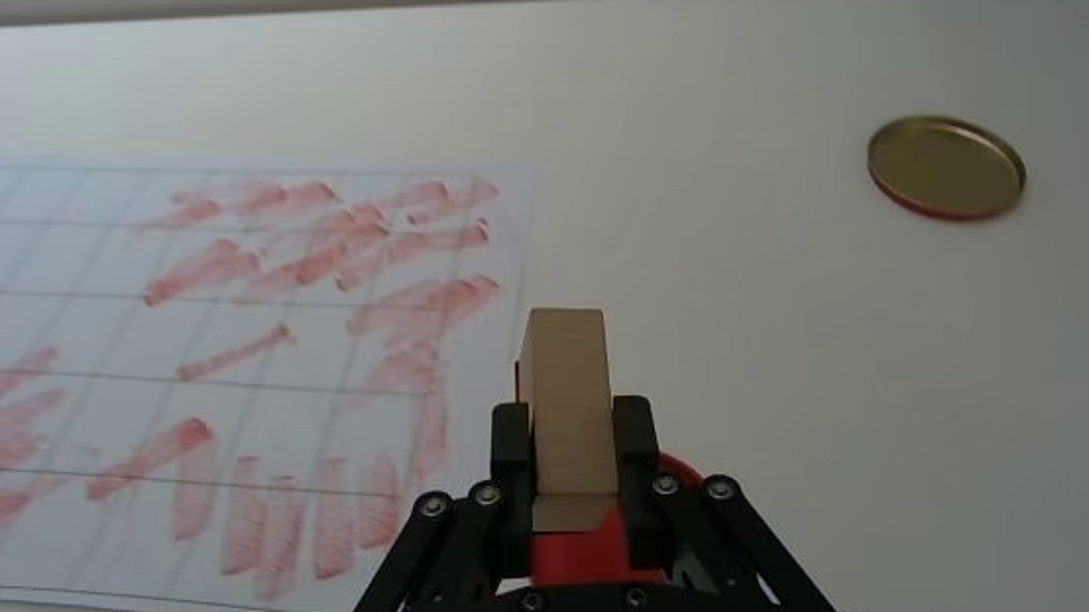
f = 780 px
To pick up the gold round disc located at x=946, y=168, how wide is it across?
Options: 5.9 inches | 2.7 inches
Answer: 2.7 inches
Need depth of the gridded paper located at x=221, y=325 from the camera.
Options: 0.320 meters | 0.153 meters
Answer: 0.320 meters
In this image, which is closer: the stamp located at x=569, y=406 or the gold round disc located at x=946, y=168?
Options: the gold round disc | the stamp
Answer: the stamp
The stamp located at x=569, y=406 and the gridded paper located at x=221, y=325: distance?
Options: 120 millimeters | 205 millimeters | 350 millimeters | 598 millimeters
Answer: 205 millimeters
